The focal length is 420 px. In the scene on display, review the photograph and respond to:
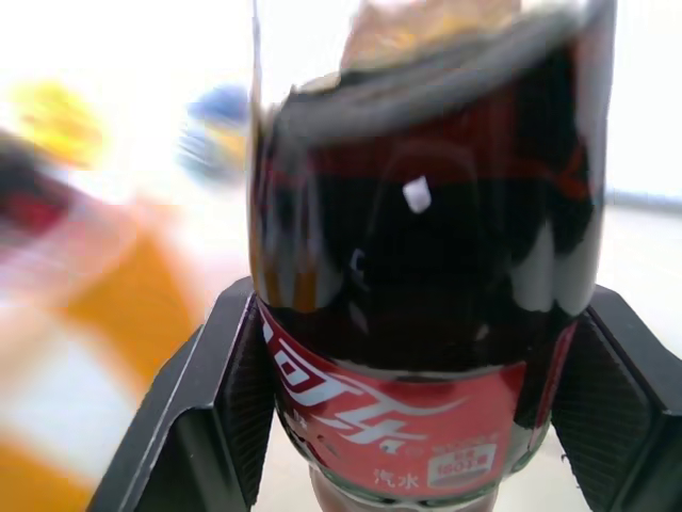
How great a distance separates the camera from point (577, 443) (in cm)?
6.8

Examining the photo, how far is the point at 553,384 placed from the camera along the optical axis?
0.063m

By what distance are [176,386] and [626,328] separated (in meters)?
0.068

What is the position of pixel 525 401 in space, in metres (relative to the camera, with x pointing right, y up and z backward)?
(0.027, -0.021, -0.060)

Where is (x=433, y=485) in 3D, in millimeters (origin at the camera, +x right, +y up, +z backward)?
(15, -34, -62)

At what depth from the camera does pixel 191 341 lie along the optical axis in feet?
0.212

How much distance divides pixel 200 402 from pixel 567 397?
0.193ft

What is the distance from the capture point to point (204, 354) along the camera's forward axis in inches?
2.45

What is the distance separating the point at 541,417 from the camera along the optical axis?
65 mm

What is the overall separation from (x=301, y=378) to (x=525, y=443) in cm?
3.7

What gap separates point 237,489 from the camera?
6.3 cm

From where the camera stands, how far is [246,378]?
2.55 inches

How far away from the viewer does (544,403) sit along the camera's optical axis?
0.207ft

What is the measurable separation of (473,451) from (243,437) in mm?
34
